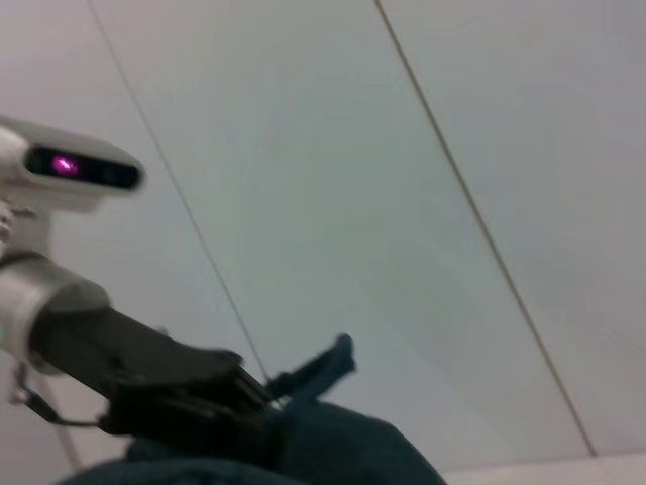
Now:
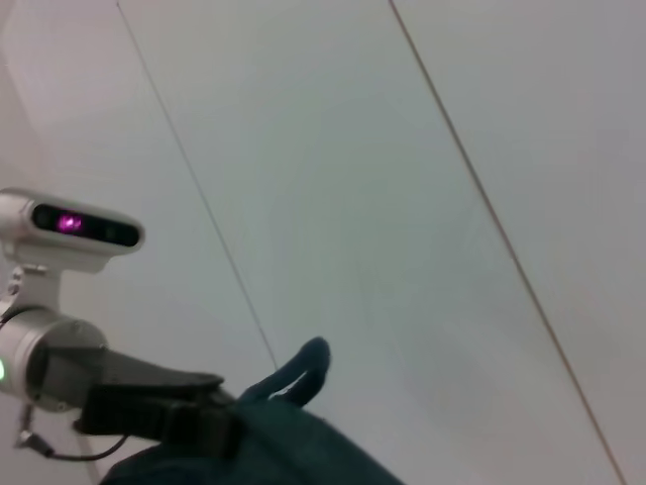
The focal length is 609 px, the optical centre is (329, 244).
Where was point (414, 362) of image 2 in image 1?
[381, 318]
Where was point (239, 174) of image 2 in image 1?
[203, 128]
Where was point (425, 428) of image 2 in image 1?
[391, 383]
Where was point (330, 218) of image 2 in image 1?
[297, 174]
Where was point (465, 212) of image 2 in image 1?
[433, 166]
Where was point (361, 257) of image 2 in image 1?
[329, 213]
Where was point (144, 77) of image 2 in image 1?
[102, 25]
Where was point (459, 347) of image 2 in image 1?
[426, 302]
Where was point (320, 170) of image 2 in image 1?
[286, 123]
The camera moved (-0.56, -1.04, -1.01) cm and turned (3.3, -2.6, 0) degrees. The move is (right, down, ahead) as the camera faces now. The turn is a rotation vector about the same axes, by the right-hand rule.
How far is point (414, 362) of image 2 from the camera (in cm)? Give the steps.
Match in image 1: (381, 318)
Lens distortion: small
Corrected for the turn = (381, 318) rotated by (-3.3, 2.6, 0) degrees = (410, 354)
Parallax in y = 354 - 362 = -8 px, too small to triangulate
Depth by eye: about 64.7 cm
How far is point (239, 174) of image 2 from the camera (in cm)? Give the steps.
Match in image 1: (203, 128)
Lens distortion: small
Corrected for the turn = (203, 128) rotated by (-3.3, 2.6, 0) degrees = (233, 165)
Parallax in y = 165 - 174 = -9 px, too small to triangulate
Depth by eye: about 77.5 cm
